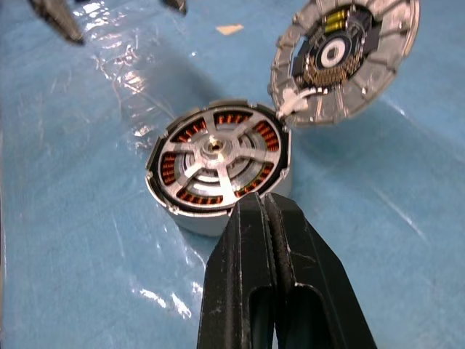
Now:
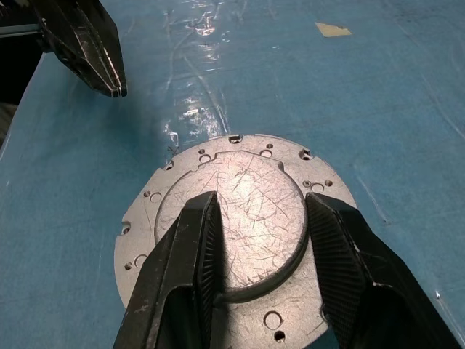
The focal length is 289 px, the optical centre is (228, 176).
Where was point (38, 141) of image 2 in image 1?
[32, 181]
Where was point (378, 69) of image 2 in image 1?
[270, 45]
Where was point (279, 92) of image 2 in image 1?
[206, 83]
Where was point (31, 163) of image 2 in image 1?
[34, 197]
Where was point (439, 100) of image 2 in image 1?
hidden
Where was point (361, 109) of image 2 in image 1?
[266, 74]
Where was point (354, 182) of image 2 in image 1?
hidden
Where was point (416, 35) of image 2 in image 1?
[289, 14]
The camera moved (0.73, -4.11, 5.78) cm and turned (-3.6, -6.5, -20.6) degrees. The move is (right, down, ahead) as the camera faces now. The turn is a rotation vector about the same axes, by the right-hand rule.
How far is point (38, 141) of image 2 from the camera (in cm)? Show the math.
Match in image 1: (32, 181)
Lens distortion: small
With the camera's turn undone = (32, 181) rotated by (3.6, 6.5, 20.6) degrees = (88, 104)
Disparity in x = 88 − 38 = 50 px
Pixels from centre = 88 − 228 = -140 px
Depth = (focal length × move right − pixels from centre × move ahead) ÷ disparity = (289 × 0.73 − (-140) × 5.78) ÷ 50 = (210.97 − (-809.2)) ÷ 50 = 1020.17 ÷ 50 = 20.4 cm
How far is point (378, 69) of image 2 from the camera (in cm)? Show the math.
Match in image 1: (270, 45)
Lens distortion: small
With the camera's turn undone = (270, 45) rotated by (3.6, 6.5, 20.6) degrees = (355, 49)
Disparity in x = 355 − 378 = -23 px
Pixels from centre = 355 − 228 = 127 px
Depth = (focal length × move right − pixels from centre × move ahead) ÷ disparity = (289 × 0.73 − 127 × 5.78) ÷ (-23) = (210.97 − 734.06) ÷ (-23) = -523.09 ÷ (-23) = 22.7 cm
